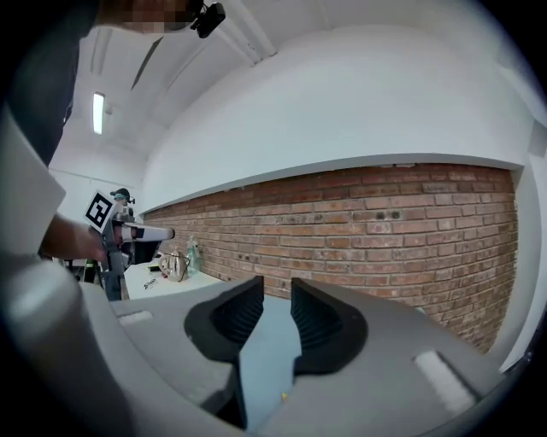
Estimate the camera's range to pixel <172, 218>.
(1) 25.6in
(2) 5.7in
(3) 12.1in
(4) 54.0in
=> (4) 54.0in
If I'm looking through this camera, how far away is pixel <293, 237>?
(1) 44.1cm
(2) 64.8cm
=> (2) 64.8cm
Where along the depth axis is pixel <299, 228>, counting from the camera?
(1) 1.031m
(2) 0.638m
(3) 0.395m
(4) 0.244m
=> (2) 0.638m
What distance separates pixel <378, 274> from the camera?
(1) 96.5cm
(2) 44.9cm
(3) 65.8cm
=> (2) 44.9cm
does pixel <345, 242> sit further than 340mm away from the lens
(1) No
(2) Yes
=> (2) Yes
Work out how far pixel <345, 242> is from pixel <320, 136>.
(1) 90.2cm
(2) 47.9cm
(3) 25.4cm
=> (2) 47.9cm
